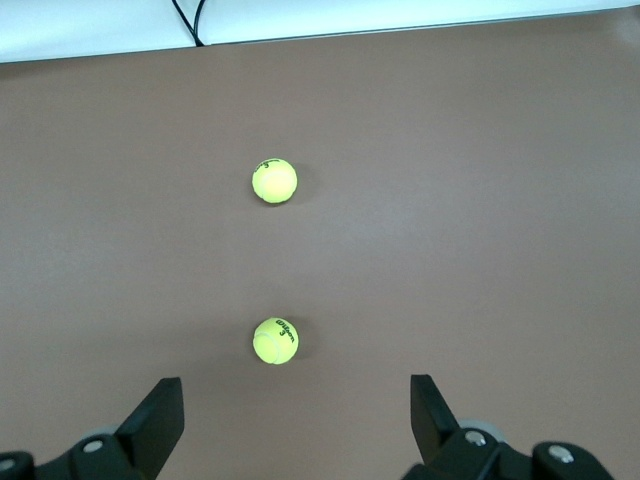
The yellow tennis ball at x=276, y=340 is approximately 3 inches in width.
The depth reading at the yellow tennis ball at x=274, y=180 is 22 inches.
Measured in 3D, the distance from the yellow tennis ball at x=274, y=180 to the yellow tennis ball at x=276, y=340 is 9 inches.
